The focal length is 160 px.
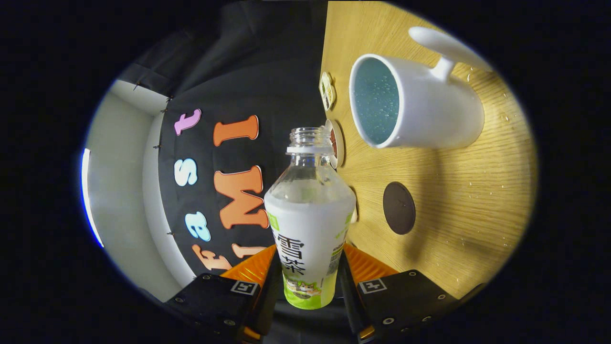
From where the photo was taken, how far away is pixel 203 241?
73.1cm

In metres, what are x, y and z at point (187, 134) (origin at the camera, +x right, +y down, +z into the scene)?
(-0.777, -0.323, 0.731)

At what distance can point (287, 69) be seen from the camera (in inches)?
27.80

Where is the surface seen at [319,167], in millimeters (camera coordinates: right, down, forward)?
(5, -7, 93)

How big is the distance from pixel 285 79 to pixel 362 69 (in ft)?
2.733

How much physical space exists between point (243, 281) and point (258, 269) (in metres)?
0.023

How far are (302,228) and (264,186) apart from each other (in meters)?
0.652

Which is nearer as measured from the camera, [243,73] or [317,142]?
[317,142]

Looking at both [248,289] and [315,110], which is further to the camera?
[315,110]

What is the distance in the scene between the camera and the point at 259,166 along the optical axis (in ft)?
2.308

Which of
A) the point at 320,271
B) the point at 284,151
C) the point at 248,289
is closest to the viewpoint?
the point at 248,289

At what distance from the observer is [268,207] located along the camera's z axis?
0.287ft

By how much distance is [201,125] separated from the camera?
2.380 feet

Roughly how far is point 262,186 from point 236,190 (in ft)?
0.463

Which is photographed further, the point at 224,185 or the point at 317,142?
the point at 224,185

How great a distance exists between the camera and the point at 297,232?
0.274 feet

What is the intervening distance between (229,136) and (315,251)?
808 mm

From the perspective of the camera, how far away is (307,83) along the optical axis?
2.313ft

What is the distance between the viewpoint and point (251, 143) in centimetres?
70.6

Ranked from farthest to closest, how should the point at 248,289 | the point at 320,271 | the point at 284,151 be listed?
the point at 284,151, the point at 320,271, the point at 248,289

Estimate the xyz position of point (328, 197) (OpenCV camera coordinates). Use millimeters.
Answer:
(10, 12, 85)

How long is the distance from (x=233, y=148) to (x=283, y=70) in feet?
1.986

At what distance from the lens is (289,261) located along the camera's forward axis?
0.097 m
